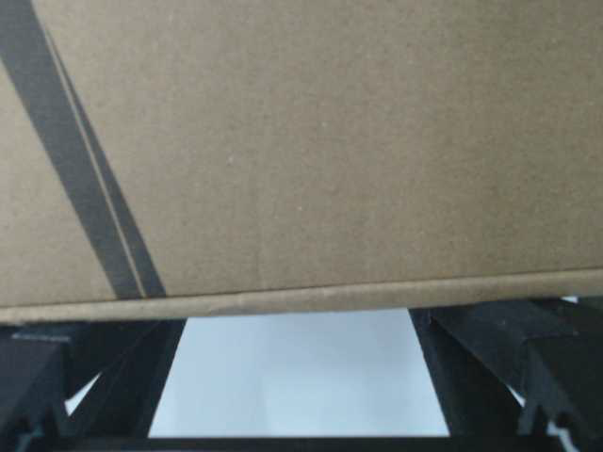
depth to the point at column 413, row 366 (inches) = 11.3
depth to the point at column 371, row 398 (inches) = 11.3
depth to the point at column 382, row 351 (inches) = 11.1
